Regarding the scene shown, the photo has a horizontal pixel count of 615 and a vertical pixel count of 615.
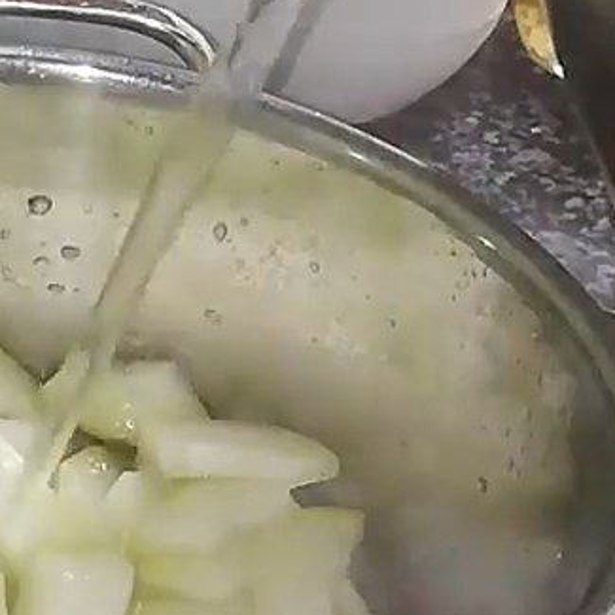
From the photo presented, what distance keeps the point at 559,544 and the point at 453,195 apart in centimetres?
11

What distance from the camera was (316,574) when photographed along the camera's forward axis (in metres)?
0.71

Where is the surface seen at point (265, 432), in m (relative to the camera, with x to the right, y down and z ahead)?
(-0.01, 0.04, 0.74)

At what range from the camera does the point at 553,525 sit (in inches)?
25.7

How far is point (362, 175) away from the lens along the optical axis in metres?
0.68

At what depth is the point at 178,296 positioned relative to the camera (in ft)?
2.45

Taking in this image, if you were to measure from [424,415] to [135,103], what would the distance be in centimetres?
15

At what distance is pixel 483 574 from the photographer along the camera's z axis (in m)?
0.70

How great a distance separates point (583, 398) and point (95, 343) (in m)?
0.18

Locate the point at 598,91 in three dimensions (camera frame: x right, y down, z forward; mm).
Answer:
(76, -56, 551)

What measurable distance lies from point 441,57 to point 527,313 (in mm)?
147

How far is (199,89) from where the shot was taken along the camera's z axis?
0.66 metres

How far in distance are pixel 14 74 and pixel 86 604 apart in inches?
6.8

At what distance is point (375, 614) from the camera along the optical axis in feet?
2.38

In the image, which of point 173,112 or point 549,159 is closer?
point 173,112

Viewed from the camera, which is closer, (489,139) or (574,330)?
(574,330)

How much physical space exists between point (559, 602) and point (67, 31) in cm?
27

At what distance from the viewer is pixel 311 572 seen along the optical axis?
71 cm

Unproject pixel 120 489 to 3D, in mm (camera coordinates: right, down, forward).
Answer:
(-64, 62, 709)

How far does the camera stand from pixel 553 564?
65 cm
